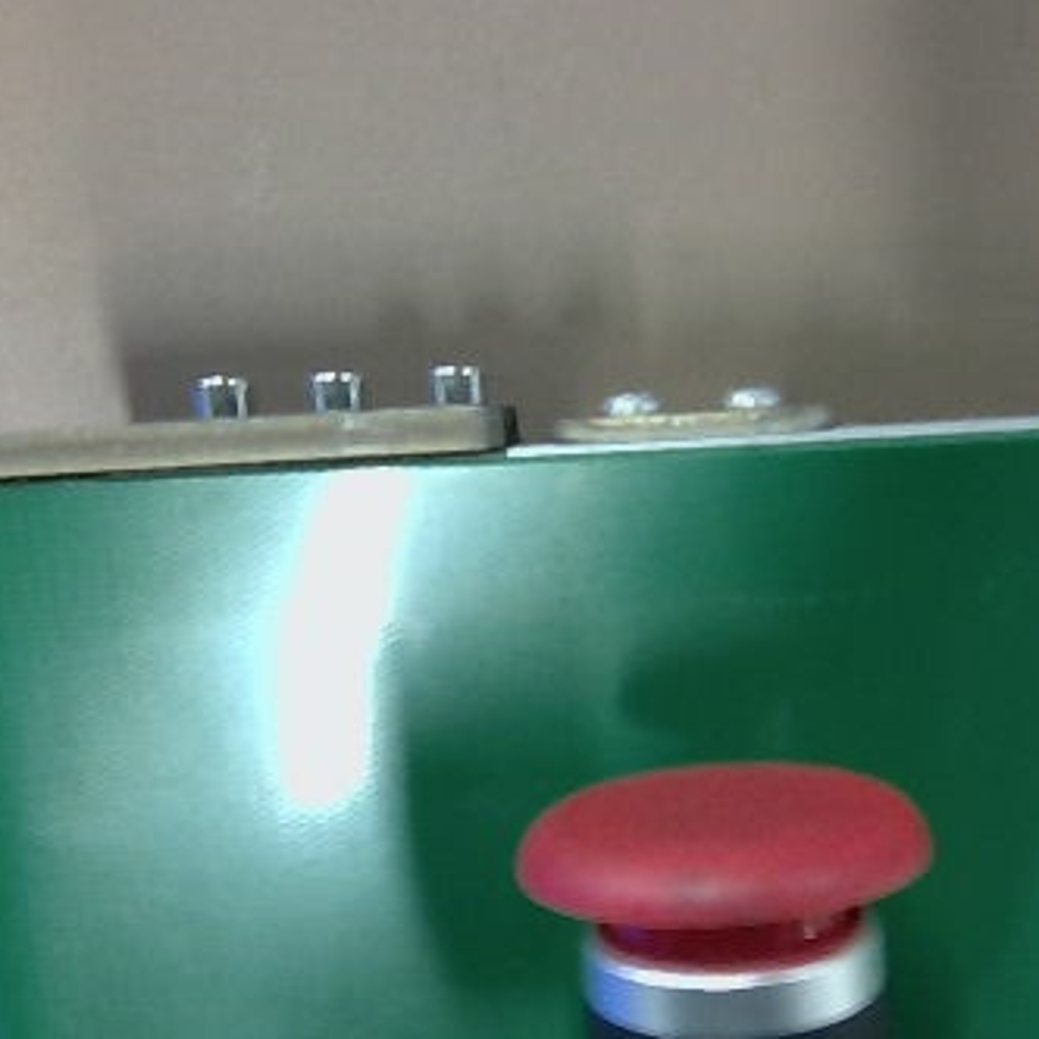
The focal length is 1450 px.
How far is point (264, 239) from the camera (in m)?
0.233
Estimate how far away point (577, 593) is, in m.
0.174
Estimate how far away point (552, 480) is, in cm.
17.1
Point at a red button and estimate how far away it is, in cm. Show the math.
Pixel: (724, 855)
Opposite edges: (521, 844), (931, 854)
Span in the image = √((931 - 521)² + (854 - 844)²) = 410 px
Actual span ≈ 4.0 cm
Depth = focal length · actual span / span in the image = 1450 · 4.0 / 410 = 14.1 cm
